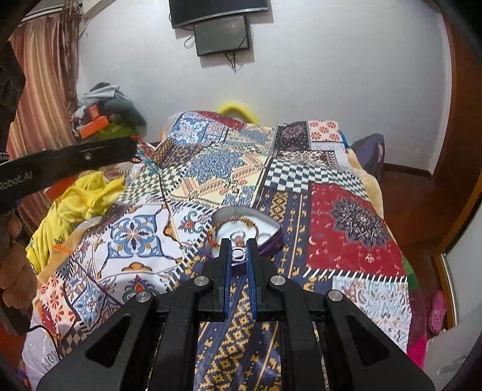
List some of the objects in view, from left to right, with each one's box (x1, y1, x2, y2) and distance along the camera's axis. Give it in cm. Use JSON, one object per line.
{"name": "orange box", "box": [80, 116, 109, 139], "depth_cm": 118.0}
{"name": "orange box", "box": [88, 105, 101, 121], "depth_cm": 110.3}
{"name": "purple heart-shaped box", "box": [200, 206, 283, 276], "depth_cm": 21.4}
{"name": "beaded bracelet", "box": [206, 216, 259, 248], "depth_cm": 25.1}
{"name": "yellow blanket", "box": [348, 149, 383, 218], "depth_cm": 40.0}

